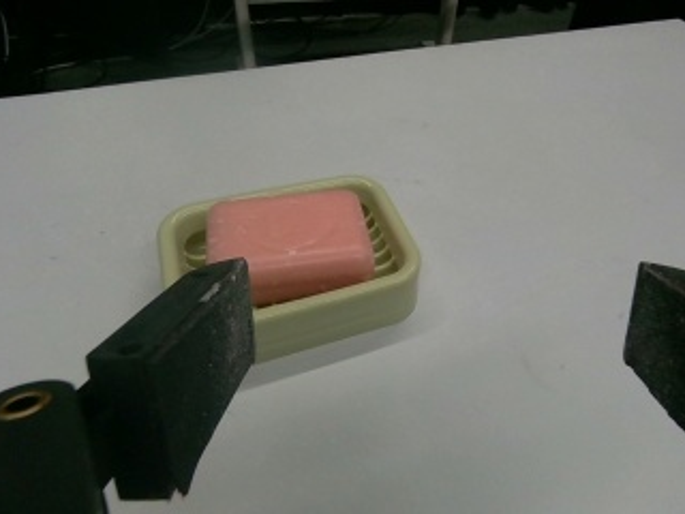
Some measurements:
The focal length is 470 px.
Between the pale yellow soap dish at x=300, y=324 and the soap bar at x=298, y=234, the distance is 4.2 cm.
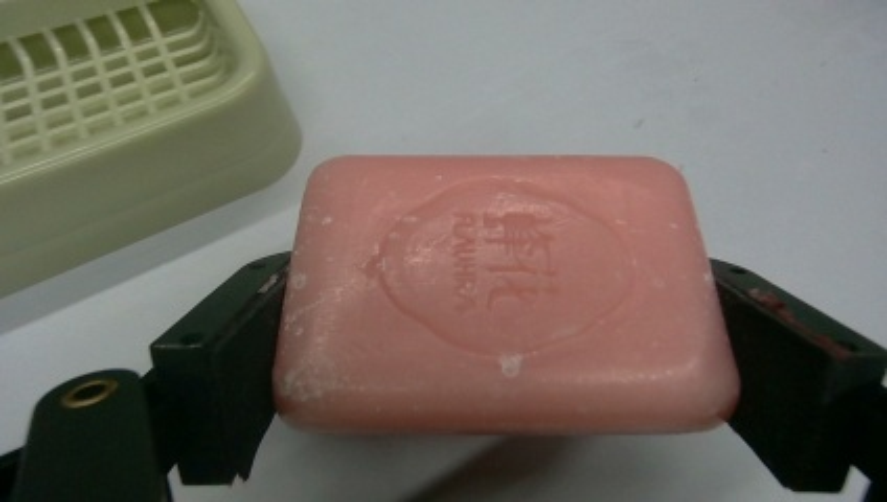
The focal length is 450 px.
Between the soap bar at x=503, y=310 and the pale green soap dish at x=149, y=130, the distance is 9.9 cm.
